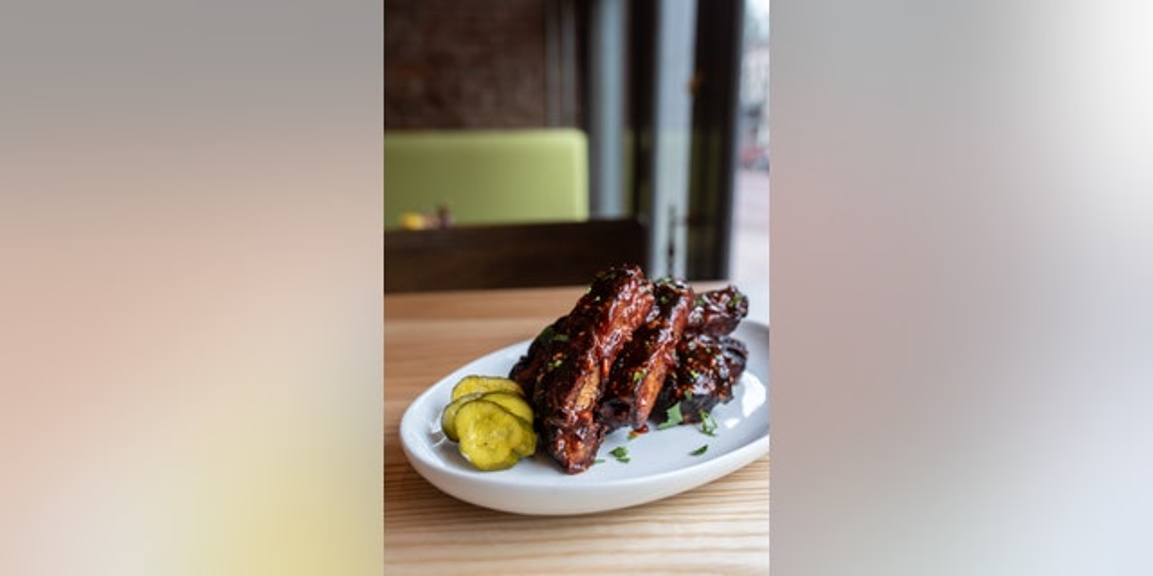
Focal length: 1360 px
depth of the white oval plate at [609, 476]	32.2 in
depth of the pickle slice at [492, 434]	32.5 in
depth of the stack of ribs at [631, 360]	33.4 in
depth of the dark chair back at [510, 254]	91.1 in
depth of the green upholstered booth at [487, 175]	163.4 in
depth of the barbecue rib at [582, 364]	32.9 in
